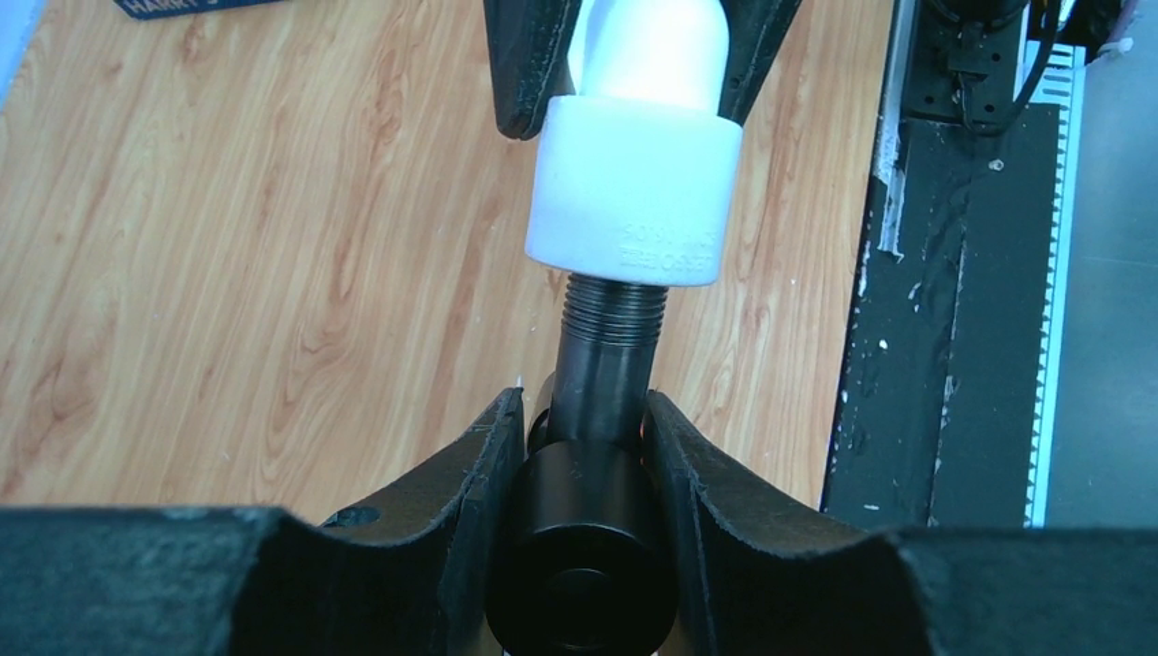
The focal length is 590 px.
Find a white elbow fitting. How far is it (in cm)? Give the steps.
Location: (637, 163)
Endpoints: (544, 124), (739, 150)
Size in pixels = √((739 − 544)² + (150 − 124)²) = 197 px
Physical size ≈ 3.5 cm
Depth = focal length × physical size ÷ size in pixels = 590 × 3.5 ÷ 197 = 10.5 cm
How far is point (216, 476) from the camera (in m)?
0.42
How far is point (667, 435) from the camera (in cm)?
11.1
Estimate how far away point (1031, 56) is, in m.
0.42
